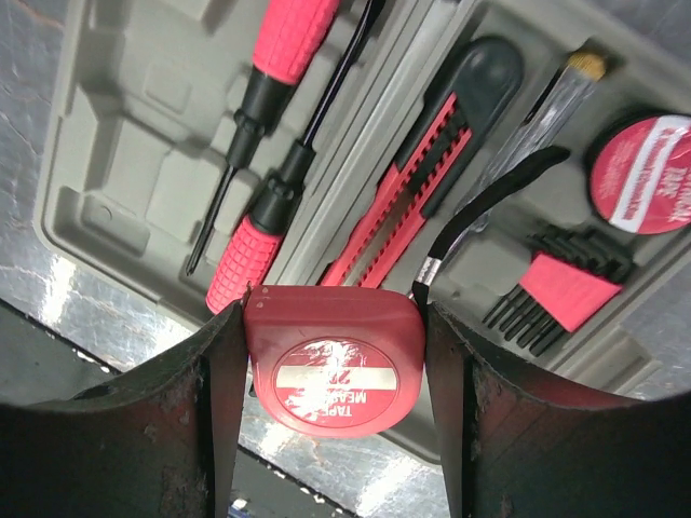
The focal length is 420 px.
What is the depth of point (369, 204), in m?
0.177
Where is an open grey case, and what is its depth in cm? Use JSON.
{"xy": [113, 162], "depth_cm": 20.2}
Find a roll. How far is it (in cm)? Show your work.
Pixel: (646, 173)
Opposite edges: (639, 121), (639, 233)
Span in the image = 233 - 121 = 112 px
True span ≈ 4.0 cm
Depth = focal length * true span / span in the image = 420 * 4.0 / 112 = 15.0 cm
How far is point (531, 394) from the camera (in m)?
0.070
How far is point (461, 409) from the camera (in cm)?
10.3
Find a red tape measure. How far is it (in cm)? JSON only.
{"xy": [333, 380], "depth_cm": 14.0}
